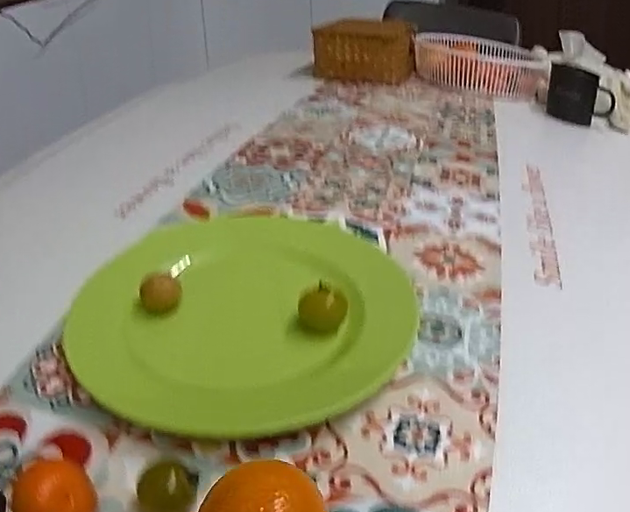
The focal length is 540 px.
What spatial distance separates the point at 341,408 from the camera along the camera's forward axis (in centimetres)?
25.2

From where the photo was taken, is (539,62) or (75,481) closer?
(75,481)

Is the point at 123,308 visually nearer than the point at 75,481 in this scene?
No

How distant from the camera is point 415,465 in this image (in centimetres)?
24.8

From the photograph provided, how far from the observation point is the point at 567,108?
816 millimetres

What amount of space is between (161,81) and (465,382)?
5.656ft

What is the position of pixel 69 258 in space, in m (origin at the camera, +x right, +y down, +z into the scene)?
(-0.202, -0.006, 0.419)

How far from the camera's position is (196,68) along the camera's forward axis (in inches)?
78.20

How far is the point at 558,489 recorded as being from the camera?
234 mm

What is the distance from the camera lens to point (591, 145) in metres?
0.74

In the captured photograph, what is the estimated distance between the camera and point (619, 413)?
0.28 meters

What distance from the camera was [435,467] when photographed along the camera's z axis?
24.7 centimetres

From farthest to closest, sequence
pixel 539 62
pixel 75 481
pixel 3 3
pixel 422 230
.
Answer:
pixel 3 3 → pixel 539 62 → pixel 422 230 → pixel 75 481

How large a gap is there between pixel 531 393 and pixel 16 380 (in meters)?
0.32

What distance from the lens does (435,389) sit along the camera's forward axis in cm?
29.3

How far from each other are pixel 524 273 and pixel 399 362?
17.7cm

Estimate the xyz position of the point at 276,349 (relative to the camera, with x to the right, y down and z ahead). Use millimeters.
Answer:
(-22, 54, 312)

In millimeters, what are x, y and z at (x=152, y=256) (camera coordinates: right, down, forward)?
(-116, -2, 381)

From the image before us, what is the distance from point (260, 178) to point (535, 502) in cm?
40.3

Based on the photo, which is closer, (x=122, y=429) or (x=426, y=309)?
(x=122, y=429)

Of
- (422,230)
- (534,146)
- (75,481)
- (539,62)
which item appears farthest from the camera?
(539,62)

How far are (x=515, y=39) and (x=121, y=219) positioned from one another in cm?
116.3

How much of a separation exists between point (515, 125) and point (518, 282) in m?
0.46
